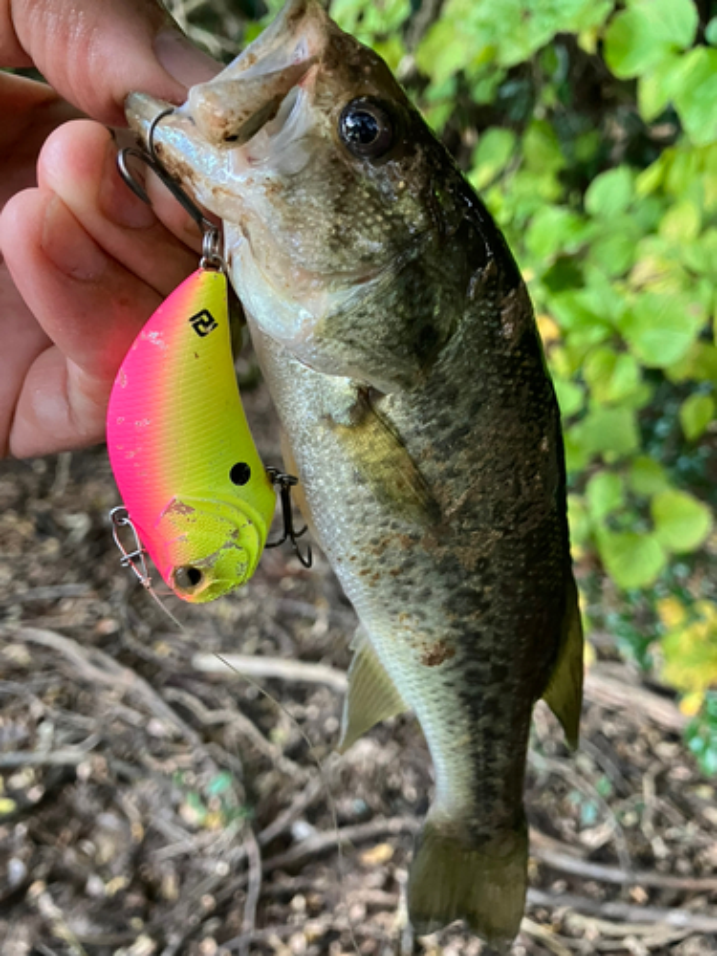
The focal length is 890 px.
Would the fishing lure make it through a 1.4 centimetres-wide passage? -> No
What's your best estimate of how long the fishing lure is (cm)? Digits only. -> 8
What distance separates the fishing lure from the camera (cm)? Digits only. -> 15
